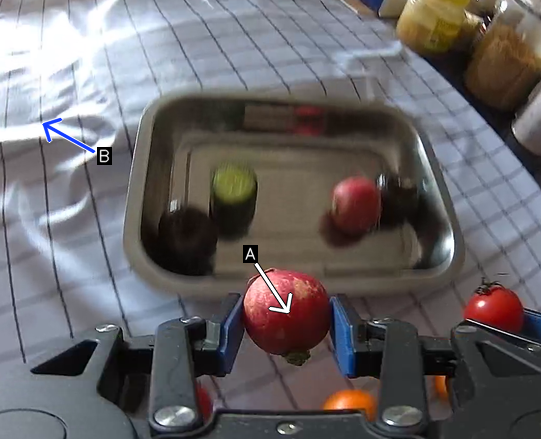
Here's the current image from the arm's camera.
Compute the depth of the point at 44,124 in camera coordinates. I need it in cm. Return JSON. {"result_cm": 30.6}
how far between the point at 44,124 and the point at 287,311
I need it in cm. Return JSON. {"result_cm": 30.4}
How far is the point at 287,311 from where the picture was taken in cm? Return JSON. {"result_cm": 12.7}
